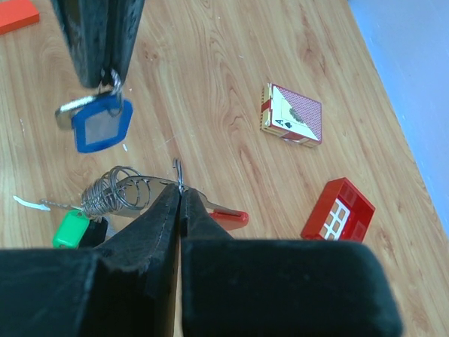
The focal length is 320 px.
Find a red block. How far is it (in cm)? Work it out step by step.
Pixel: (12, 14)
Endpoints: (5, 2), (14, 30)
Size in pixels = √((14 − 5)² + (30 − 2)²) = 29 px
True size ≈ 2.9 cm
Depth = focal length × true size / size in pixels = 320 × 2.9 / 29 = 32.0 cm
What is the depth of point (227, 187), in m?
0.391
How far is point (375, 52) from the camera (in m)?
0.595
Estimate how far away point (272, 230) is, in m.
0.401
